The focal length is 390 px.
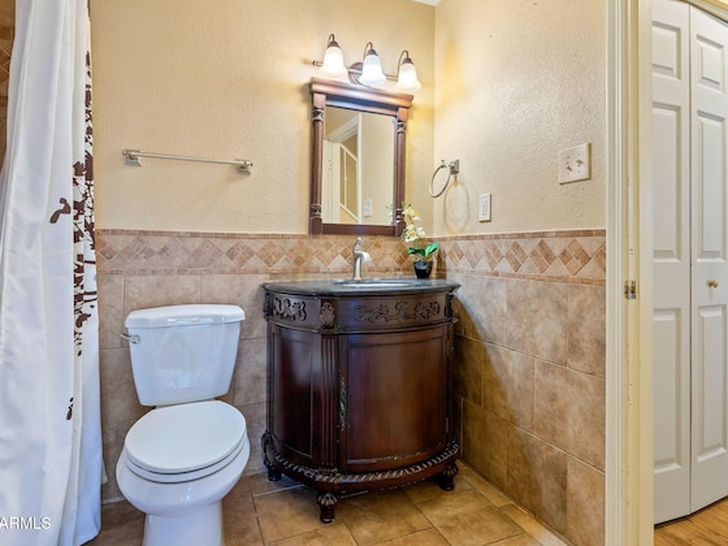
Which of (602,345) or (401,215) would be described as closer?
(602,345)

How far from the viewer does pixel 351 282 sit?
6.17 ft

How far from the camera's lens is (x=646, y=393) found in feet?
4.05

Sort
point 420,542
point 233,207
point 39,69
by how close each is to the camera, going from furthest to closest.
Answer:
point 233,207 > point 420,542 > point 39,69

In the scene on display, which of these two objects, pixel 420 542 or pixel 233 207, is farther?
pixel 233 207

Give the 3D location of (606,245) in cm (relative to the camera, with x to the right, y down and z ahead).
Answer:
(80, -9, 128)

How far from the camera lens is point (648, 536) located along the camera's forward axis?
123 cm

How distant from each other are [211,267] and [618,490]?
1769 millimetres

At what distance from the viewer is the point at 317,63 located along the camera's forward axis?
2.00 meters

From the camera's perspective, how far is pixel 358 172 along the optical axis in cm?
209

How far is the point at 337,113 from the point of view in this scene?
6.72ft

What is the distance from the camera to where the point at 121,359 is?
5.63ft

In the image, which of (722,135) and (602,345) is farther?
(722,135)

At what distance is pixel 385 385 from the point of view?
5.14 ft

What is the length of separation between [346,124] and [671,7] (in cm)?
142

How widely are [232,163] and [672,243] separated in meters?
1.88

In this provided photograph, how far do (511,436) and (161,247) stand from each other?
172 cm

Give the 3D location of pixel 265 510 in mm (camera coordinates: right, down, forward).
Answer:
(-401, 972, 1632)

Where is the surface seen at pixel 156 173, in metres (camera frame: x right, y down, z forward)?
(-0.91, -0.44, 1.76)

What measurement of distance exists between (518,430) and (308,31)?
2113mm

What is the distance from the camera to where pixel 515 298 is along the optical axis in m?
1.65

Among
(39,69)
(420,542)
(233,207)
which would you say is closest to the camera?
(39,69)

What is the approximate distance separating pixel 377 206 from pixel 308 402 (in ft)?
3.56
